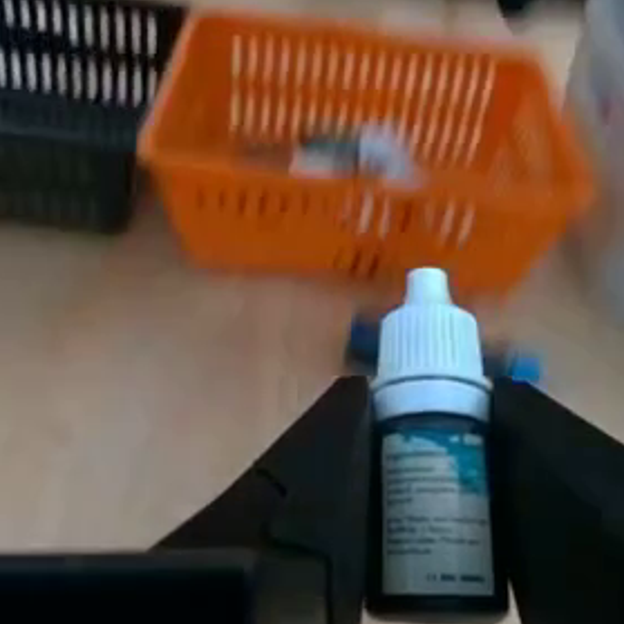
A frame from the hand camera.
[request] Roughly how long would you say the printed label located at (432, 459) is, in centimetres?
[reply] 1.9 cm.
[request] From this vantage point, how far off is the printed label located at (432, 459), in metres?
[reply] 0.090 m.
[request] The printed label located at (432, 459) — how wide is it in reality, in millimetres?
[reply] 13 mm.
